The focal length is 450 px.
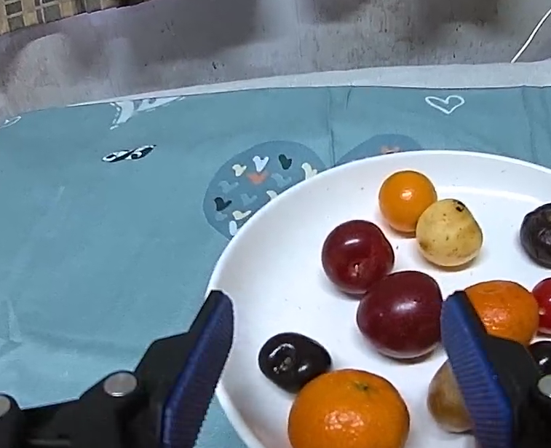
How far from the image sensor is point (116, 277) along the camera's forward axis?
28.4cm

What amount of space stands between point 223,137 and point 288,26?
636 millimetres

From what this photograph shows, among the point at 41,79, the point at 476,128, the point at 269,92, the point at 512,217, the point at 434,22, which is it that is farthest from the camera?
the point at 41,79

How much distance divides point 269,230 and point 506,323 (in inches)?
5.67

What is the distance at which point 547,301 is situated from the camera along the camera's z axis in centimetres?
18.5

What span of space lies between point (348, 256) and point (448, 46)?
2.949 ft

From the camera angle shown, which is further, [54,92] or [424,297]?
[54,92]

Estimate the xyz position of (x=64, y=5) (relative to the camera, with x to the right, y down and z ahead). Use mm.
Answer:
(-455, -434, 775)

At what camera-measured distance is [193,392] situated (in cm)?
8.7

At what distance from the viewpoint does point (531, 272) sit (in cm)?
23.2

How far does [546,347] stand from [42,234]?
349mm

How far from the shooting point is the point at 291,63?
98.0 cm

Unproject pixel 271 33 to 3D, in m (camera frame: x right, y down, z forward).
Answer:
(-0.017, -0.424, 0.937)

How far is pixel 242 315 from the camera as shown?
0.737ft

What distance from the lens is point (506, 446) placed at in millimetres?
66

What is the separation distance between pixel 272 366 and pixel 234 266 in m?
0.07

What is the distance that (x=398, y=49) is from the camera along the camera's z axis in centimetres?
94.5

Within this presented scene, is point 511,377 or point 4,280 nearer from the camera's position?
point 511,377

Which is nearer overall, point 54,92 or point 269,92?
point 269,92

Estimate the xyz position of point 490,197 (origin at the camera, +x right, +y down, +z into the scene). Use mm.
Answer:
(145, -16, 277)

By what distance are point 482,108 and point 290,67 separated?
659 millimetres

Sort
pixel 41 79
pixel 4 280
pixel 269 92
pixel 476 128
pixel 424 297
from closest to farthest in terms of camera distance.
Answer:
pixel 424 297
pixel 4 280
pixel 476 128
pixel 269 92
pixel 41 79

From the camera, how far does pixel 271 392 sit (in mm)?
195
